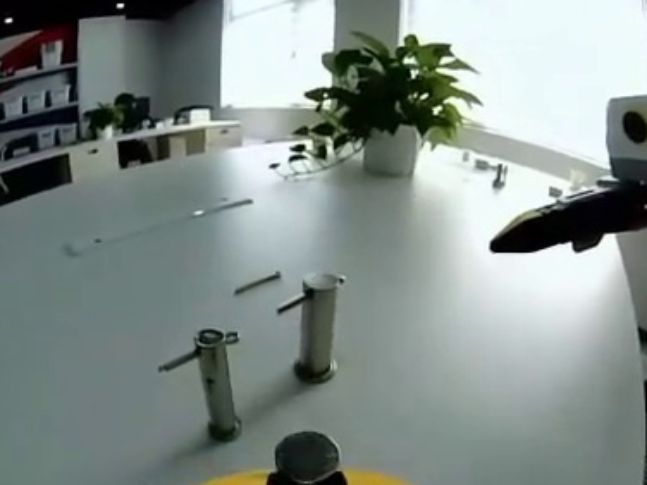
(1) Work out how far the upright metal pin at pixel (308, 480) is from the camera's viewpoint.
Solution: around 8.9 centimetres
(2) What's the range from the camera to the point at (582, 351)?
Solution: around 25.2 centimetres
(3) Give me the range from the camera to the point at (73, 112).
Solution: around 390.4 centimetres
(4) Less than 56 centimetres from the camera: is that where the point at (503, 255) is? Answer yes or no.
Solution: yes
